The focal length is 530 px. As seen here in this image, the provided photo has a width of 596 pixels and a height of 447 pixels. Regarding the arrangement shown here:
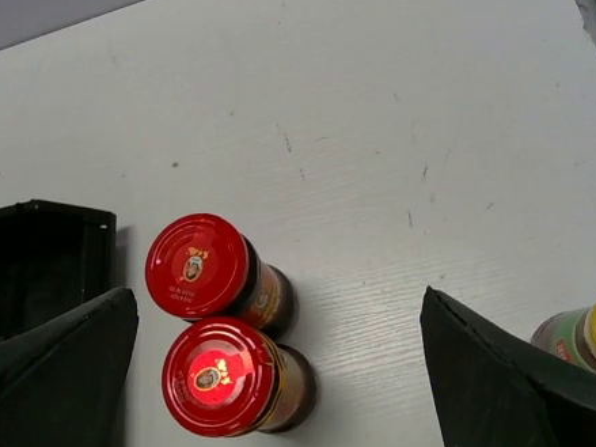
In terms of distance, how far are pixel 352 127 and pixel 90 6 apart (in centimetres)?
34.1

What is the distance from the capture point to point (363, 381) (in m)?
0.401

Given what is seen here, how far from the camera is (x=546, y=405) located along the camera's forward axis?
0.074m

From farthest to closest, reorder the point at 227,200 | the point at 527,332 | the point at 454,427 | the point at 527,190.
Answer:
1. the point at 227,200
2. the point at 527,190
3. the point at 527,332
4. the point at 454,427

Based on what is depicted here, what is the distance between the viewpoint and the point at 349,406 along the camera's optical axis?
396mm

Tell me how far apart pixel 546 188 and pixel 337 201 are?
0.549 ft

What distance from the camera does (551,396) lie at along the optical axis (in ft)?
0.249

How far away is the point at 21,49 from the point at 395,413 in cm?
57.1

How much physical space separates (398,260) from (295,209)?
100mm

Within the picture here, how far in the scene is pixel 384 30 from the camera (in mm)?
506

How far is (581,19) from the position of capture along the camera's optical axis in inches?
18.10

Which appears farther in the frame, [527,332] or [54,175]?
[54,175]

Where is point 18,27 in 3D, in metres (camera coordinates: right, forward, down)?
(-0.318, 0.609, -0.222)

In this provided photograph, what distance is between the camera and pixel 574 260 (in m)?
0.393

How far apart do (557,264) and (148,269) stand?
0.295 metres

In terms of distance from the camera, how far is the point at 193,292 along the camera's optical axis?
0.313m

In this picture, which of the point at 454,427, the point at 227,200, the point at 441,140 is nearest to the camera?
the point at 454,427

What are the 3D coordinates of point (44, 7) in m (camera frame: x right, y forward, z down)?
(-0.279, 0.590, -0.237)

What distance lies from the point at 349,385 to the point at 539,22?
35.3cm

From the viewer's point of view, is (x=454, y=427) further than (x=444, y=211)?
No

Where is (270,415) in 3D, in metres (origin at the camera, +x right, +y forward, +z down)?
(-0.016, 0.301, 0.110)

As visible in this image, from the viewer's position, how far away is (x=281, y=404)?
31.8 centimetres
